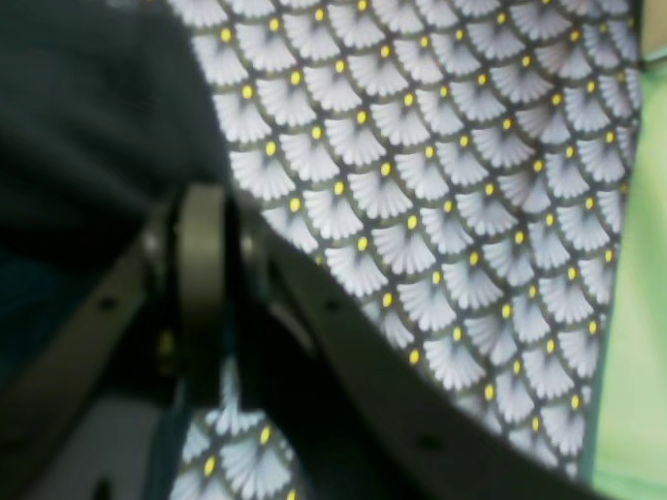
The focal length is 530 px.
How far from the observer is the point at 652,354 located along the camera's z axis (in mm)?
350

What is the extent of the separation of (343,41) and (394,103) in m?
0.039

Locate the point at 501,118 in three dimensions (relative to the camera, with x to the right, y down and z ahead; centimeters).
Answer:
(8.7, -7.1, 31.2)

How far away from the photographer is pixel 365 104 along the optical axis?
270mm

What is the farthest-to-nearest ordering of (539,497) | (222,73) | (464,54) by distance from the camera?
(464,54)
(222,73)
(539,497)

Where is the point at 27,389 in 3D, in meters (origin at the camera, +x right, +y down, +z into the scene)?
(-0.038, 0.017, 0.060)

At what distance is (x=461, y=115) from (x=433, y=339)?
11.8 centimetres

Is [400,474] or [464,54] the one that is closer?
[400,474]

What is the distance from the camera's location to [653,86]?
37.6cm

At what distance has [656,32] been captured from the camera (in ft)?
1.199

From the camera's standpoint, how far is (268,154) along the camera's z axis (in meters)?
0.239

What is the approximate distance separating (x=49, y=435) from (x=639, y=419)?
14.04 inches

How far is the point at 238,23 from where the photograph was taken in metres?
0.241

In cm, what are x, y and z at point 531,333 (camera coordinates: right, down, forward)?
(10.0, 4.4, 30.2)

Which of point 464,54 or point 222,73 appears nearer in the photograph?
point 222,73

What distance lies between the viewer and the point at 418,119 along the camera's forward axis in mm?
284

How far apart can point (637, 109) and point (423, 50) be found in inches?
6.08

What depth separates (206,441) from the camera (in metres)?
0.209

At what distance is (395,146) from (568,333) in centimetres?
13.9

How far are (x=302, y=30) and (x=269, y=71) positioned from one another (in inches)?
1.16

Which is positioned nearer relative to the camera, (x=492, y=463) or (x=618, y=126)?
(x=492, y=463)

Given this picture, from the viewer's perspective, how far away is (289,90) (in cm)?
25.0

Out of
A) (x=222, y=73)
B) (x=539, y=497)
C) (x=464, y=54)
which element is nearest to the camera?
(x=539, y=497)
